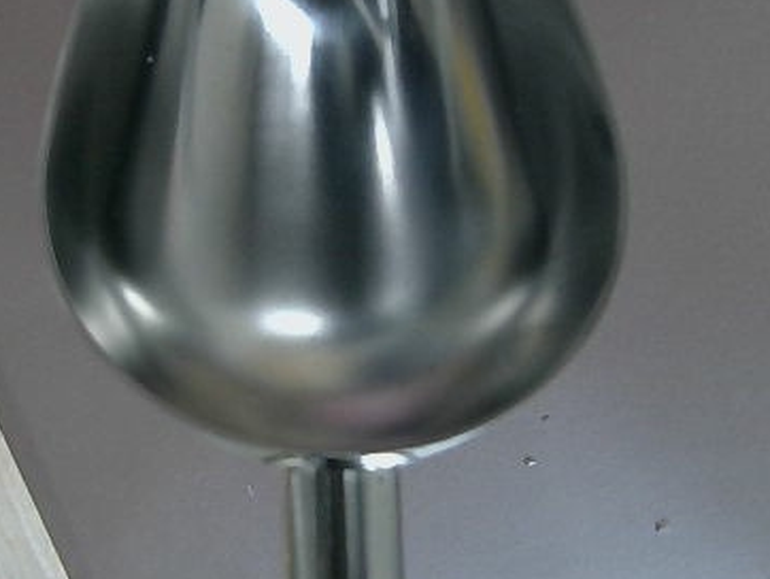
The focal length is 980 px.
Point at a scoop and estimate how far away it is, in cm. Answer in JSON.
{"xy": [332, 160], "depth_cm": 11.7}
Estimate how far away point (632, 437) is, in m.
0.441
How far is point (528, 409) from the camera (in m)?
0.432
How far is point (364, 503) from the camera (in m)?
0.122
